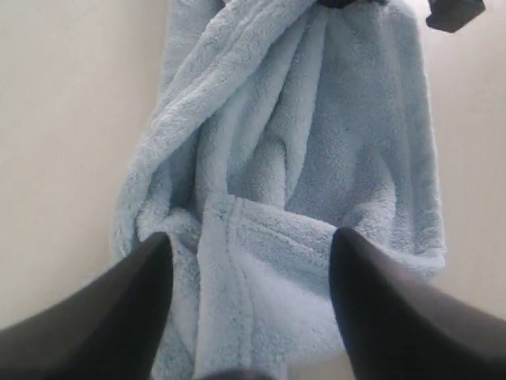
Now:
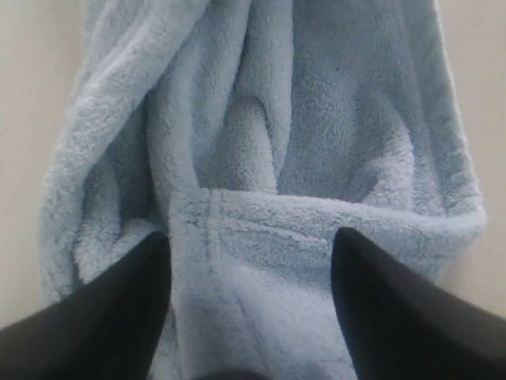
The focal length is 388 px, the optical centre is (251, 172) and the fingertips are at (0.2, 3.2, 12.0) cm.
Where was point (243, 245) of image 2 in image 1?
[252, 240]
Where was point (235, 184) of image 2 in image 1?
[254, 198]
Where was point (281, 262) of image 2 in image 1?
[277, 259]
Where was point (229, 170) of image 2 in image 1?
[251, 187]
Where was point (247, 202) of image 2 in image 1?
[260, 210]
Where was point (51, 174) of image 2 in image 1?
[135, 161]
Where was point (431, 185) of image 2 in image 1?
[407, 234]
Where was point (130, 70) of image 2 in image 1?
[199, 102]
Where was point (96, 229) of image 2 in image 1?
[154, 206]
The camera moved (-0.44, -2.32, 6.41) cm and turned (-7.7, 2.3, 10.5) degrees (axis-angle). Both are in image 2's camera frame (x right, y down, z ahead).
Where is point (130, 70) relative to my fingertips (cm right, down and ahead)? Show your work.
Match in image 1: (199, 102)
Lens distortion: small, but the shift is too small to rely on once the turn is undone
Depth by eye: about 14.9 cm
Right of the camera = (x - centre x) * depth / focal length = (130 - 251) * 14.9 / 388 = -4.6 cm
Down from the camera = (y - centre y) * depth / focal length = (70 - 172) * 14.9 / 388 = -3.9 cm
Offset = (right, down, depth) - fingertips = (-4.6, -3.9, 14.9) - (0.2, 3.2, 12.0) = (-4.8, -7.1, 2.9) cm
Would the fingertips close on that exact spot? no
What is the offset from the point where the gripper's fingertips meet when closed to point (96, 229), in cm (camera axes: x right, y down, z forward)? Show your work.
Match in image 1: (154, 206)
Lens distortion: small
Corrected for the turn = (154, 206) rotated by (7.7, -2.3, -10.5) degrees = (141, 173)
Disparity in y = 173 - 229 = -56 px
Pixels from centre = 173 - 172 = 1 px
Depth = (focal length * move down - pixels from centre * move ahead) / disparity = (388 * (-2.32) - 1 * 6.41) / (-56) = (-900.16 - 6.41) / (-56) = -906.57 / (-56) = 16.2 cm
Right of the camera = (x - centre x) * depth / focal length = (96 - 251) * 16.2 / 388 = -6.5 cm
Down from the camera = (y - centre y) * depth / focal length = (229 - 172) * 16.2 / 388 = 2.4 cm
Offset = (right, down, depth) - fingertips = (-6.5, 2.4, 16.2) - (0.2, 3.2, 12.0) = (-6.7, -0.8, 4.2) cm
Would the fingertips close on that exact spot? no
